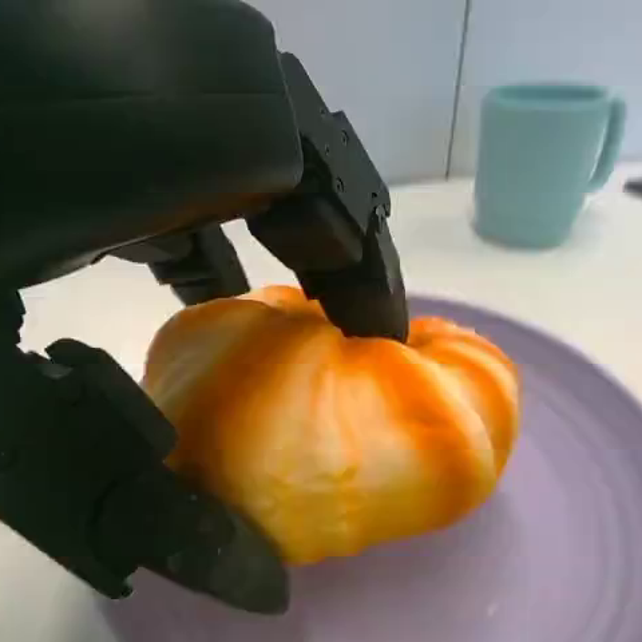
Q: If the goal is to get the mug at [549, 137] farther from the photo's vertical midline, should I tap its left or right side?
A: Left.
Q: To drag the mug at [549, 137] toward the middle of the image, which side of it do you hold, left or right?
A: Left.
